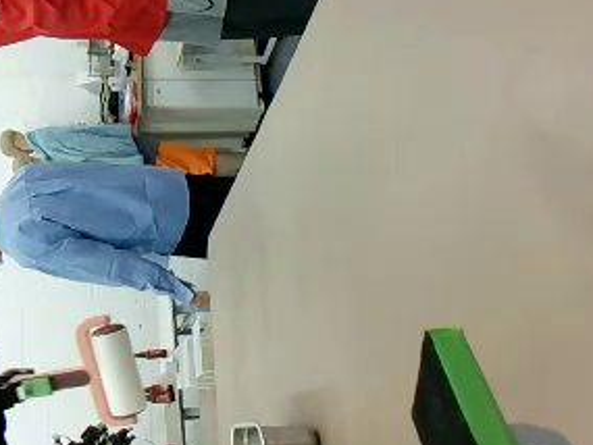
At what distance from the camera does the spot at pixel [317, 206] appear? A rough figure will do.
0.68 metres

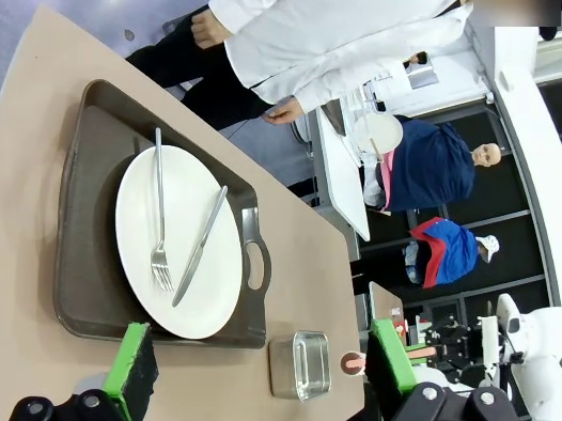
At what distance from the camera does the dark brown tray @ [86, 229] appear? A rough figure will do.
0.37 metres

